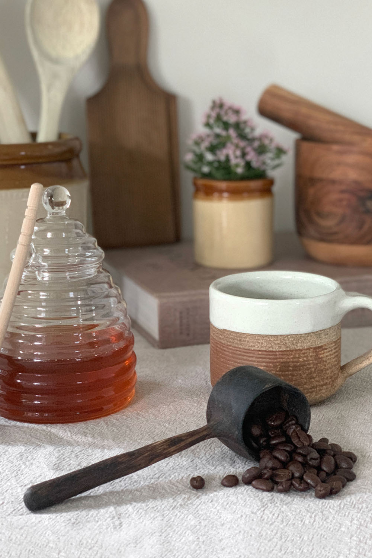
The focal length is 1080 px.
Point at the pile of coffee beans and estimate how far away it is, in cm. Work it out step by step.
Location: (292, 459)
Edge pixels: (193, 477), (352, 466)
Span in pixels = √((352 - 193)² + (477 - 466)²) = 159 px
Real span ≈ 9.4 cm
Distance = focal length · real span / span in pixels = 1080 · 9.4 / 159 = 63.8 cm
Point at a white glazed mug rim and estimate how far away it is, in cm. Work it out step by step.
Location: (278, 275)
Edge pixels: (211, 284), (340, 285)
Span in pixels = √((340 - 211)² + (285 - 284)²) = 129 px
Real span ≈ 9.1 cm
Distance = focal length · real span / span in pixels = 1080 · 9.1 / 129 = 76.2 cm
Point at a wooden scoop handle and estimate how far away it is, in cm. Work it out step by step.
Location: (109, 470)
Edge pixels: (25, 502), (211, 431)
Span in pixels = √((211 - 25)² + (502 - 431)²) = 199 px
Real span ≈ 11.4 cm
Distance = focal length · real span / span in pixels = 1080 · 11.4 / 199 = 61.9 cm
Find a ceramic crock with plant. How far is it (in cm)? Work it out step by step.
Location: (233, 189)
Edge pixels: (228, 103), (234, 266)
Span in pixels = √((234 - 228)² + (266 - 103)²) = 163 px
Real span ≈ 14.4 cm
Distance = focal length · real span / span in pixels = 1080 · 14.4 / 163 = 95.4 cm
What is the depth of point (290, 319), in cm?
70.1
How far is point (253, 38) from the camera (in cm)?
110.2
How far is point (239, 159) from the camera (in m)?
0.943
